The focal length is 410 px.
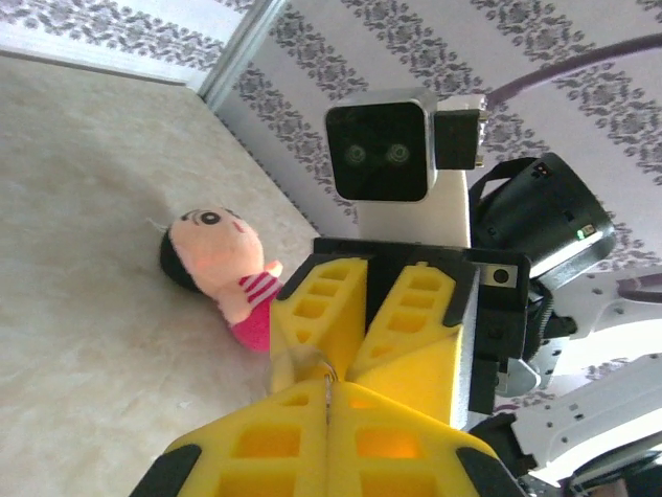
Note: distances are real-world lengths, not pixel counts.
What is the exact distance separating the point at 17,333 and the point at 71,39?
0.46m

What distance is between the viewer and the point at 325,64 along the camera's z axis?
2.536 ft

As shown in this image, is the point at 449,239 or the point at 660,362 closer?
the point at 449,239

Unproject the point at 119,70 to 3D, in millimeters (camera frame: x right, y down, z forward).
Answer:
(-349, -293, 670)

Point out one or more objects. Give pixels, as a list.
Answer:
- key (328,376)

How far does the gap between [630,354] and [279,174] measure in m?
0.69

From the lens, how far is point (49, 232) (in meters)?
0.39

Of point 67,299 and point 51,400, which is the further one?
point 67,299

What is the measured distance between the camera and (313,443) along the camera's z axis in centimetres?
6.5

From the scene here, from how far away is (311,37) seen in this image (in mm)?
773

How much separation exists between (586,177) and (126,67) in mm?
764

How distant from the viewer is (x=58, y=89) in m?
0.54

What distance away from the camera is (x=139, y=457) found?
1.034 feet

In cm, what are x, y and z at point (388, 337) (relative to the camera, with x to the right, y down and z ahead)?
(1.7, 2.6, 11.9)

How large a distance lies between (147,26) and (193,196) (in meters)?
0.30

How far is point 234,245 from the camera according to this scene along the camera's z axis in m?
0.43

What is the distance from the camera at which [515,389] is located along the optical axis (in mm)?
277

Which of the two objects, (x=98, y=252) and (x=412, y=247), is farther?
(x=98, y=252)
